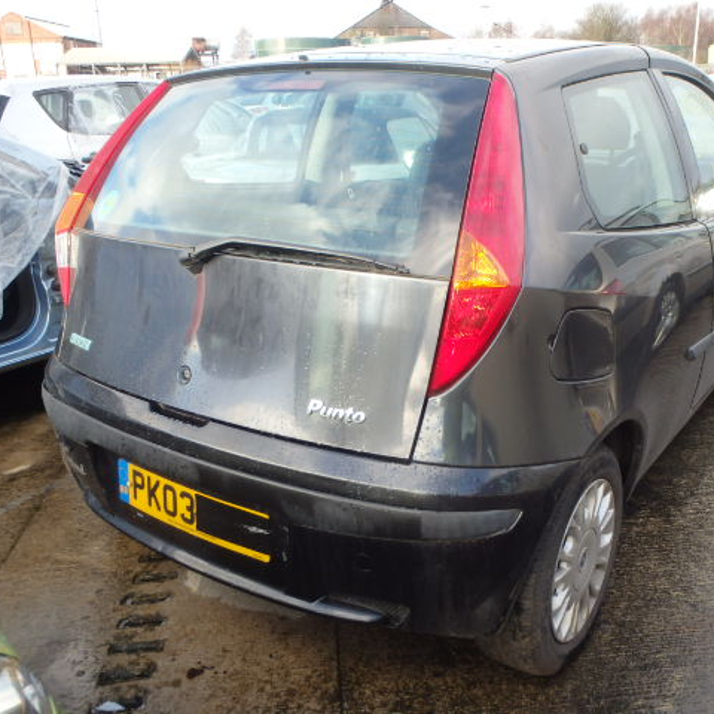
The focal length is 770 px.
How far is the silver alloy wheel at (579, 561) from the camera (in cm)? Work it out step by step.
Edges: (605, 479), (560, 643)
Actual size ~ 41.2 cm
Size in pixels = sqrt((605 - 560)**2 + (643 - 479)**2) = 170 px
Distance = focal length * actual size / size in pixels = 770 * 41.2 / 170 = 186.6 cm
